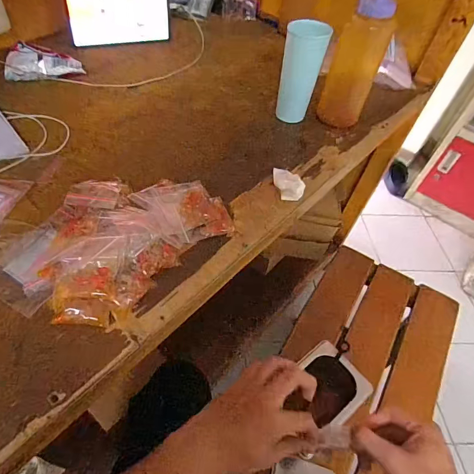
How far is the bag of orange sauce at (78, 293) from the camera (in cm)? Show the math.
Edges: (49, 304), (112, 304)
Actual span ≈ 7.6 cm
Apparent span = 112 − 49 = 63 px
Focal length ≈ 360 px
Distance from the camera = focal length × actual span ÷ apparent span = 360 × 7.6 ÷ 63 = 43.4 cm
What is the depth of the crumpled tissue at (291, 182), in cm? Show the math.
Edges: (288, 170), (288, 201)
Actual span ≈ 5.1 cm
Apparent span = 201 − 170 = 31 px
Distance from the camera = focal length × actual span ÷ apparent span = 360 × 5.1 ÷ 31 = 59.2 cm
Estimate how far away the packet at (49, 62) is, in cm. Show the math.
Edges: (4, 69), (84, 69)
Actual span ≈ 17.8 cm
Apparent span = 84 − 4 = 80 px
Distance from the camera = focal length × actual span ÷ apparent span = 360 × 17.8 ÷ 80 = 80.1 cm
